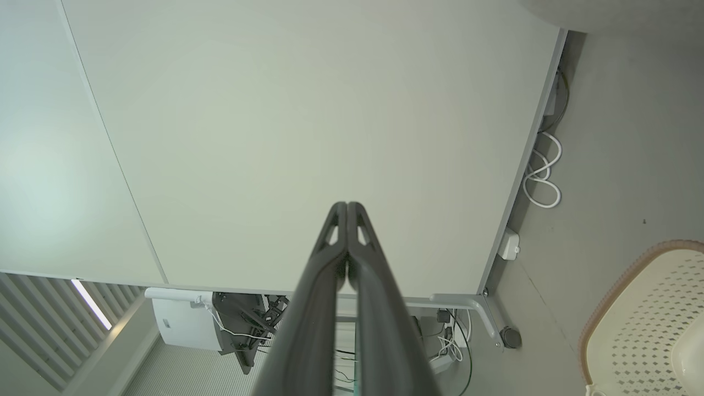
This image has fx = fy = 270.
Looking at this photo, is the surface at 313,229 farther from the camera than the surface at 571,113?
Yes
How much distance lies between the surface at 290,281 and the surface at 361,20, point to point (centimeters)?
Just about 84.6cm.
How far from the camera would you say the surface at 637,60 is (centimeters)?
The depth is 47.2cm.
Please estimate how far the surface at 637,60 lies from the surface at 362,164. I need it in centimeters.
I'd say 60.6cm.
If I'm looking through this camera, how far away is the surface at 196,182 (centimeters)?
Estimated at 79.8cm.
